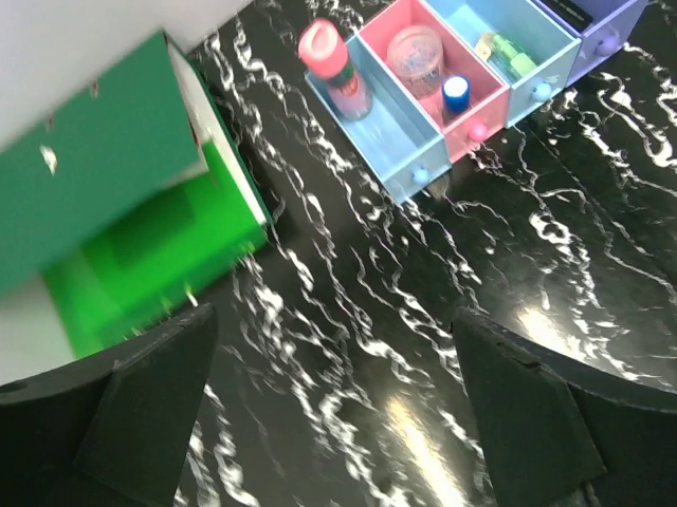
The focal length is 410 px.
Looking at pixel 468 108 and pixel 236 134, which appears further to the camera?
pixel 236 134

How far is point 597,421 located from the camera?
0.217ft

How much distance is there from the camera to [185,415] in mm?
119

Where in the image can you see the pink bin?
(475, 97)

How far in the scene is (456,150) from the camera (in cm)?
44.2

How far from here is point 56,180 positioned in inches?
19.28

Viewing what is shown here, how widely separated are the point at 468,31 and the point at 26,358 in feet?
2.168

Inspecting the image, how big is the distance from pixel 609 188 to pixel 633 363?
0.172m

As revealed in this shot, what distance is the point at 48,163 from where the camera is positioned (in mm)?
513

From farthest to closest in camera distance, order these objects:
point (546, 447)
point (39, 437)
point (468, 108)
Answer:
1. point (468, 108)
2. point (546, 447)
3. point (39, 437)

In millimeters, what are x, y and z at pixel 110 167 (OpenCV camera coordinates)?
(-256, -100, 456)

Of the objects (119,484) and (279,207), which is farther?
(279,207)

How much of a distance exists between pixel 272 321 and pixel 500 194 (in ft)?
0.967

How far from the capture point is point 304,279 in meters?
0.489

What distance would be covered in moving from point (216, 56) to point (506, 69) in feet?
1.331

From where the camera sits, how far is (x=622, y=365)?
1.238ft

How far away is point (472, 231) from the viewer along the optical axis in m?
0.443

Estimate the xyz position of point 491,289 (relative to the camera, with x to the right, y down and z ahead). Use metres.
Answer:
(0.156, 0.034, 0.425)
